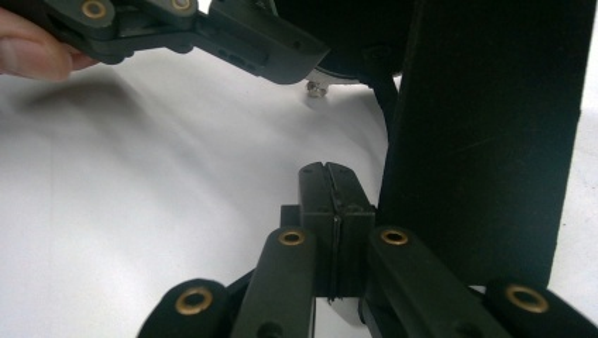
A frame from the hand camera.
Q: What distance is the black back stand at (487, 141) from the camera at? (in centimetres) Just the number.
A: 7.9
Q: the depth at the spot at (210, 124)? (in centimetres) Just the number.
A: 16.3
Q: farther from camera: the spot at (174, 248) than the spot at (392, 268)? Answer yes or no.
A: yes
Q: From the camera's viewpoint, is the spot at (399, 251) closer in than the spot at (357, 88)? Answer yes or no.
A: yes
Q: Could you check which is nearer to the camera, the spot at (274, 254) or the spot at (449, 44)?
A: spot at (274, 254)
